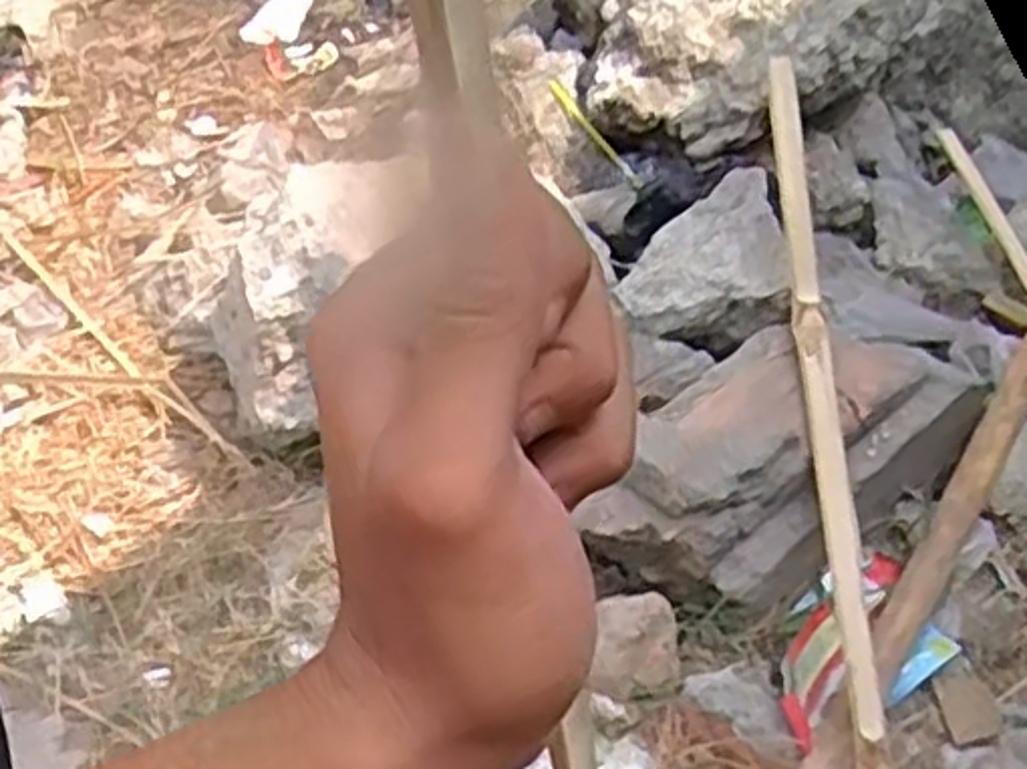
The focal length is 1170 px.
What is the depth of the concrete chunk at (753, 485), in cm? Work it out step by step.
Edges: (628, 581), (913, 347)
Actual span ≈ 29.3 cm
Apparent span = √((913 − 628)² + (581 − 347)²) = 369 px
Distance = focal length × actual span ÷ apparent span = 1170 × 29.3 ÷ 369 = 92.9 cm
